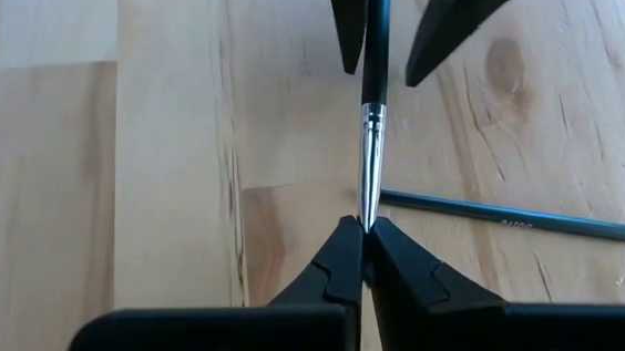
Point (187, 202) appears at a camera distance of 13.2 cm.
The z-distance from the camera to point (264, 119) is 13.9 cm.
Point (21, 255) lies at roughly 12.7 cm from the camera.
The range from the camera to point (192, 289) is 12.4 cm.
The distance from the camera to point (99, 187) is 13.3 cm.
